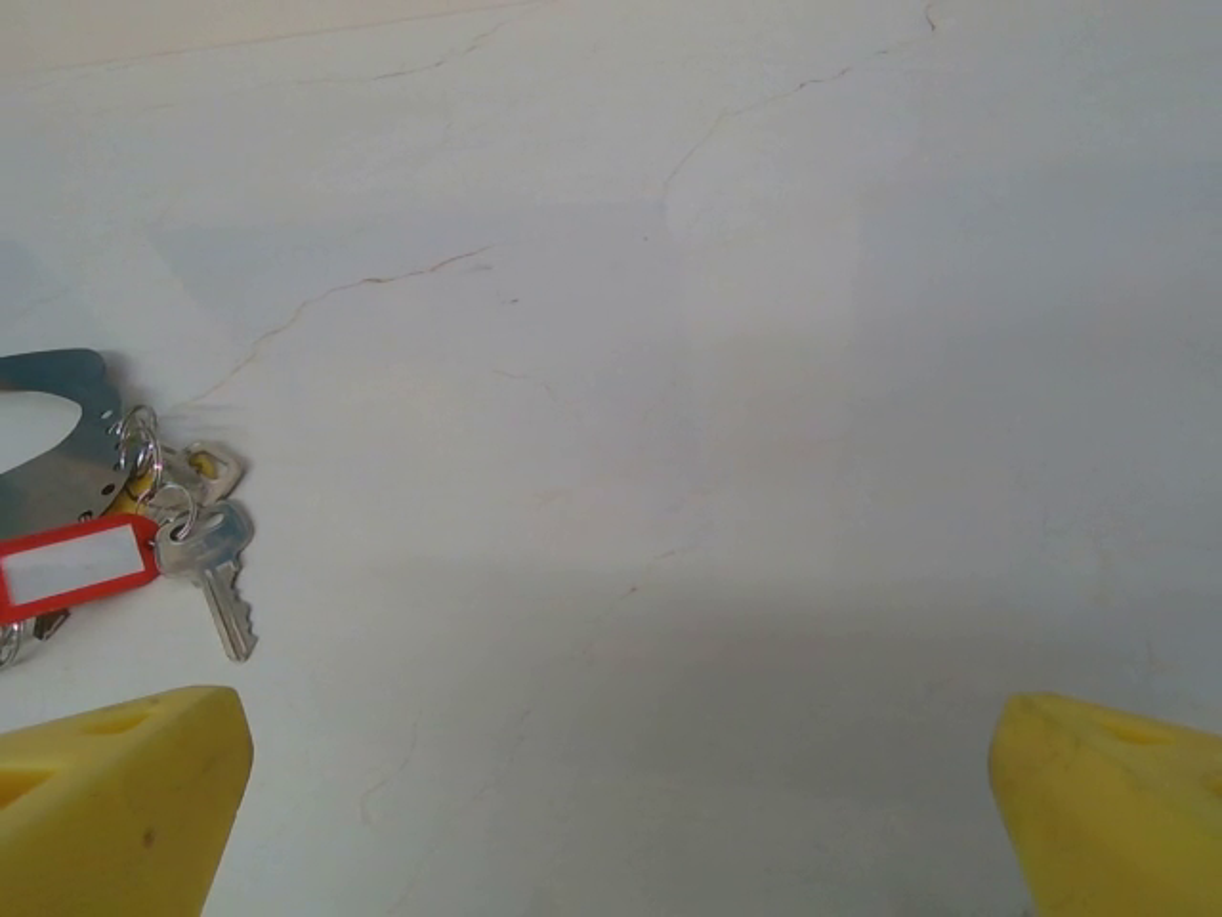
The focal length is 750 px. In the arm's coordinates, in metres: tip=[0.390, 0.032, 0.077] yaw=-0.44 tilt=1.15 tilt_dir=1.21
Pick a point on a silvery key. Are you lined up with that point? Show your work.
Silvery key: pixel (222, 574)
Where the gripper would land if lowered straight down: (673, 844)
Error right in the picture ≈ -0.120 m
Error up in the picture ≈ 0.069 m
Picture right, in the arm's axes = (cos(yaw), sin(yaw)) = (cos(-0.44), sin(-0.44)) = (0.905, -0.426)
Picture up, in the arm's axes = (-sin(yaw), cos(yaw)) = (0.426, 0.905)
Move = error right * picture right + error up * picture up = -0.120 * (0.905, -0.426) + 0.069 * (0.426, 0.905) = (-0.079, 0.114) m
Target = tip + move = (0.390, 0.032) + (-0.079, 0.114) = (0.311, 0.146) m
Length of the move = sqrt((-0.079)^2 + 0.114^2) = 0.139 m
Lined up (within 0.02 m)? 0.139 >= 0.02, so no
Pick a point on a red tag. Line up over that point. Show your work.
Red tag: pixel (77, 566)
Where the gripper would land if lowered straight down: (673, 844)
Error right in the picture ≈ -0.156 m
Error up in the picture ≈ 0.069 m
Picture right, in the arm's axes = (cos(yaw), sin(yaw)) = (cos(-0.44), sin(-0.44)) = (0.905, -0.426)
Picture up, in the arm's axes = (-sin(yaw), cos(yaw)) = (0.426, 0.905)
Move = error right * picture right + error up * picture up = -0.156 * (0.905, -0.426) + 0.069 * (0.426, 0.905) = (-0.112, 0.129) m
Target = tip + move = (0.390, 0.032) + (-0.112, 0.129) = (0.278, 0.161) m
Length of the move = sqrt((-0.112)^2 + 0.129^2) = 0.171 m
Already lined up (within 0.02 m)? 0.171 >= 0.02, so no
